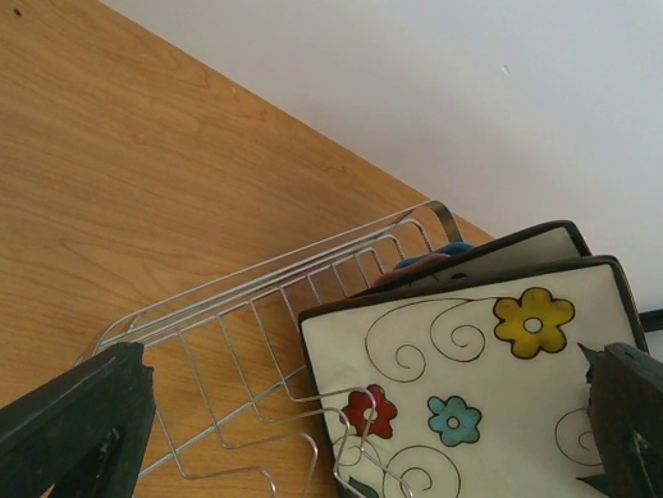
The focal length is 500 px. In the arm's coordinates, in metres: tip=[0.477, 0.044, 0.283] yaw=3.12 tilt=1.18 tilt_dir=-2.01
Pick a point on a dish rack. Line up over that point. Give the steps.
Dish rack: pixel (238, 424)
Where the gripper would land: (9, 460)
Error right in the image ≈ 0.132 m
Error up in the image ≈ 0.032 m
Image right, in the arm's axes = (cos(yaw), sin(yaw)) = (cos(3.12), sin(3.12)) = (-1.000, 0.022)
Image up, in the arm's axes = (-sin(yaw), cos(yaw)) = (-0.022, -1.000)
Move = error right · image right + error up · image up = 0.132 · (-1.000, 0.022) + 0.032 · (-0.022, -1.000) = (-0.133, -0.029) m
Goal = tip + move = (0.477, 0.044) + (-0.133, -0.029) = (0.344, 0.015) m
Distance to move = √((-0.133)² + (-0.029)²) = 0.136 m
Lined up already (within 0.02 m)? 0.136 ≥ 0.02, so no
